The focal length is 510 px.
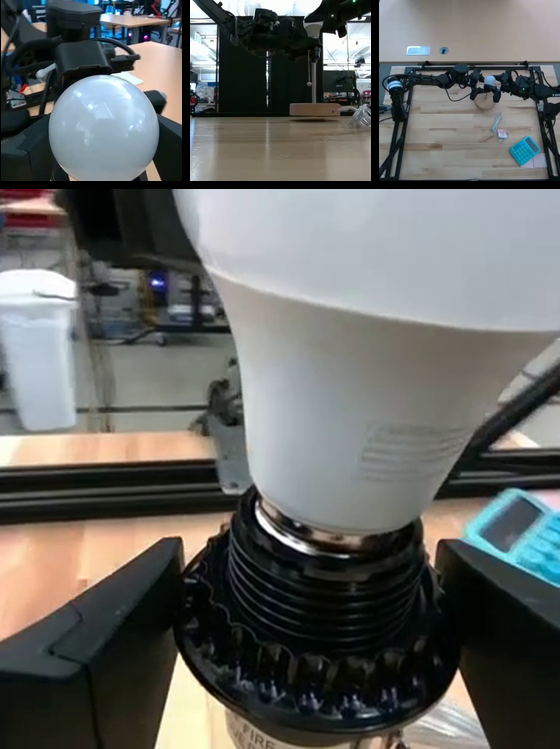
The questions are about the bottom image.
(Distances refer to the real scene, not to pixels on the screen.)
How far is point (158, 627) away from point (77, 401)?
2.55 meters

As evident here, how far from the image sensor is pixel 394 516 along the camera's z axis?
0.254ft

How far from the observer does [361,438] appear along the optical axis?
0.07m

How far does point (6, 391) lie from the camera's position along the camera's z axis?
252.4 centimetres

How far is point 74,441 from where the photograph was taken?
1.914 feet

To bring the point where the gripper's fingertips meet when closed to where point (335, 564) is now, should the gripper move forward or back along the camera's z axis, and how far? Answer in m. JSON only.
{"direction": "back", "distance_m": 0.030}

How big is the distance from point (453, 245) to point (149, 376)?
302.3 cm

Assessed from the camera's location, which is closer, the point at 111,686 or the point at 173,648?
the point at 111,686

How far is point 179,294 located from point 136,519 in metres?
3.52

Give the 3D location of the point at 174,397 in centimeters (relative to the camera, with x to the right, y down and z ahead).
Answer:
(-56.4, -37.7, 267.9)

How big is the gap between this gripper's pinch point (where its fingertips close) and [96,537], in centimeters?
37.8

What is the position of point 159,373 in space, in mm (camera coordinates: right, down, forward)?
(-721, -568, 2981)

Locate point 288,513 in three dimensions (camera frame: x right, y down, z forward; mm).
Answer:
(1, 7, 80)

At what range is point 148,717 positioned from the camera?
0.265ft

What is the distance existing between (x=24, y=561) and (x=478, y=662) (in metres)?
0.41

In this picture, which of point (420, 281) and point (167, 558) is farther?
point (167, 558)

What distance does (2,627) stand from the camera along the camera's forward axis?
13.78 inches

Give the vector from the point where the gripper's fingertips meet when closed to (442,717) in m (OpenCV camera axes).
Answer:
(0.096, 0.138, 0.210)

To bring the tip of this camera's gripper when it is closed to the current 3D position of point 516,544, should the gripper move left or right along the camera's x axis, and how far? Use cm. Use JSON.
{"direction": "right", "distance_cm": 20.5}

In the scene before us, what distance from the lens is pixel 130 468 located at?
0.51 metres

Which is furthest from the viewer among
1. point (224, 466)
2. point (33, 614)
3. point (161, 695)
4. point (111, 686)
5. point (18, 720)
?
point (224, 466)

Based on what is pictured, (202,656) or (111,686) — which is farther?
(202,656)

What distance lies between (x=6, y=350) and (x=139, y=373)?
975mm

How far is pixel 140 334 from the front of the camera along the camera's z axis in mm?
3483

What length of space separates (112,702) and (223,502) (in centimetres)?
42.3

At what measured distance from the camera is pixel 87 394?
249.0 centimetres

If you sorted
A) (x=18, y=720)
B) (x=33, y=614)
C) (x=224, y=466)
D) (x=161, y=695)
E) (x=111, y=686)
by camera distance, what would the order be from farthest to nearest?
1. (x=224, y=466)
2. (x=33, y=614)
3. (x=161, y=695)
4. (x=111, y=686)
5. (x=18, y=720)
